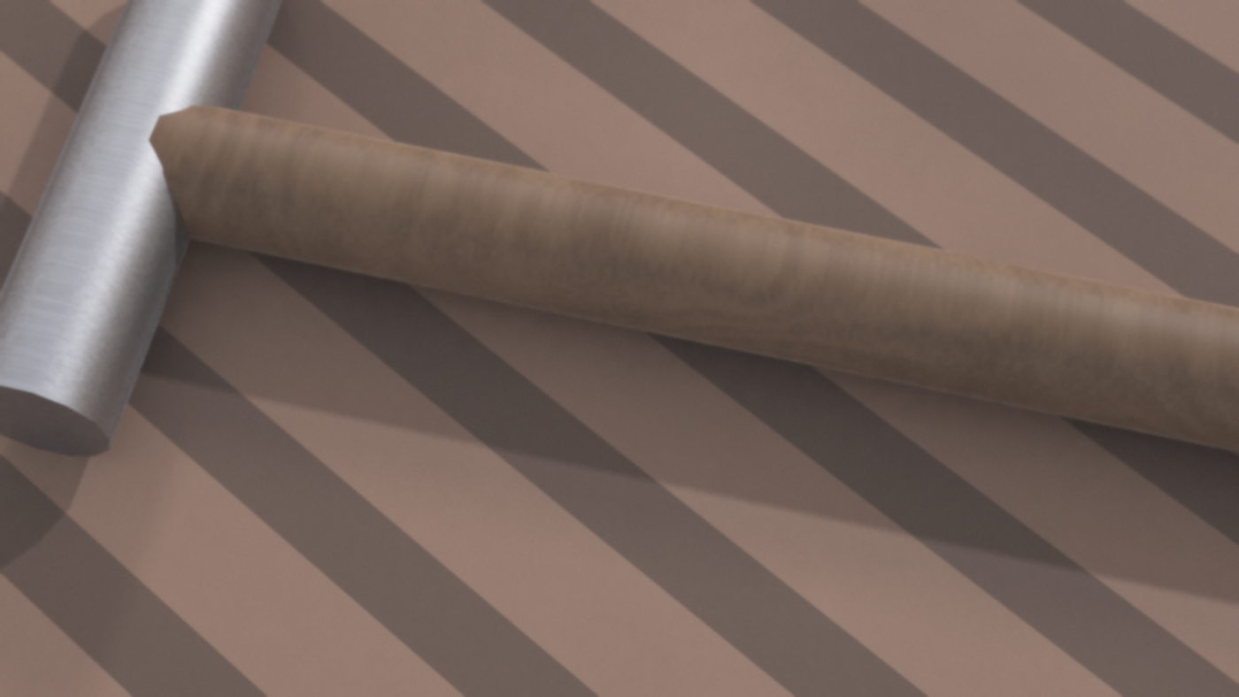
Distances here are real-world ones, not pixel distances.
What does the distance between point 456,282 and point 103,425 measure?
0.07 metres

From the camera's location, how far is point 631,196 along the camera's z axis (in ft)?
1.06

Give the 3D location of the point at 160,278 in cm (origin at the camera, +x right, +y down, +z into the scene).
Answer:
(-8.2, -1.3, 32.4)

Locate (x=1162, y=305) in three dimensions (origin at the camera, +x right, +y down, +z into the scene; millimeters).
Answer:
(94, -7, 316)

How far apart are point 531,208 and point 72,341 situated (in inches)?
3.21

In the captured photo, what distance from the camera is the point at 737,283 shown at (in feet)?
1.04

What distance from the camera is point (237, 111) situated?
336mm

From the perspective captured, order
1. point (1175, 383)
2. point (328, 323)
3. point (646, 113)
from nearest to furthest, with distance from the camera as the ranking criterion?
point (1175, 383) → point (328, 323) → point (646, 113)

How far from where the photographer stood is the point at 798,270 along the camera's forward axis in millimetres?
316

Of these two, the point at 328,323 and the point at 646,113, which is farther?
the point at 646,113

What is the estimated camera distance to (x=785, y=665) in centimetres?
31.0

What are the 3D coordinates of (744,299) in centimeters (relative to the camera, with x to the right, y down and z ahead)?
(2.2, -0.9, 31.7)

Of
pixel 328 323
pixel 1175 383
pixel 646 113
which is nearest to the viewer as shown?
pixel 1175 383

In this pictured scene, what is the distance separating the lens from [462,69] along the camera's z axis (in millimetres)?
365

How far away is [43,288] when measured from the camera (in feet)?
1.02

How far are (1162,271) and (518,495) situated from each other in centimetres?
13.0

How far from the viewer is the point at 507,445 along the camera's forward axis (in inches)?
12.90

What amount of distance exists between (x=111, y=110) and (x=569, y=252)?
0.09 m

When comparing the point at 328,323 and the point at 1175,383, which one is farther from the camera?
the point at 328,323

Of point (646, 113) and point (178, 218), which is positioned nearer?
point (178, 218)

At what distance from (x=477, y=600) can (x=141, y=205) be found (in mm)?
91

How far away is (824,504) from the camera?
32.4cm
